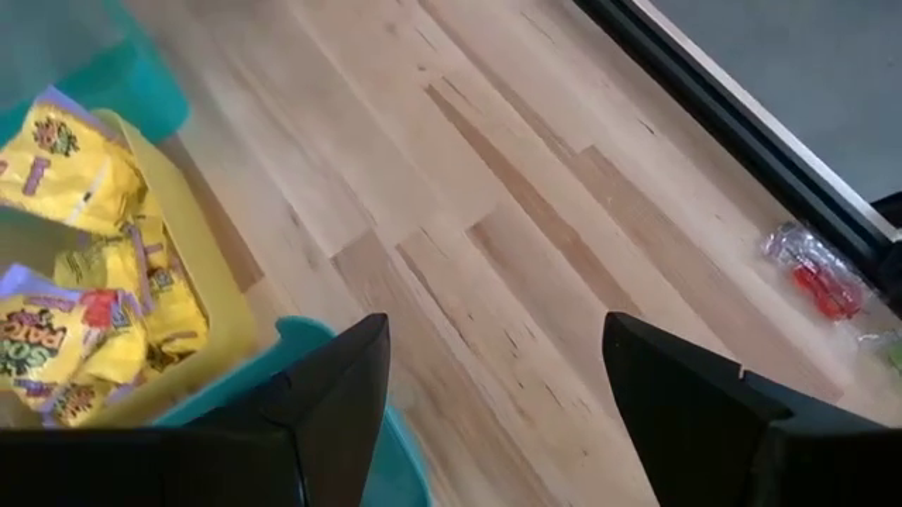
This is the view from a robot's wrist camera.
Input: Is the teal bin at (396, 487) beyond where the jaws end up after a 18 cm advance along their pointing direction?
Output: No
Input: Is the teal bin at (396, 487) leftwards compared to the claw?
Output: Yes
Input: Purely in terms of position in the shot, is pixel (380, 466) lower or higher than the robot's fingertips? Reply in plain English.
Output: Pixel (380, 466) is lower in the shot.
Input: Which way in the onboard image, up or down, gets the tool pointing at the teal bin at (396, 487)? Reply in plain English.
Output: Down, in the camera frame.
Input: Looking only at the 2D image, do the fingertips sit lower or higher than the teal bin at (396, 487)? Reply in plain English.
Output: The fingertips are higher in the 2D image.
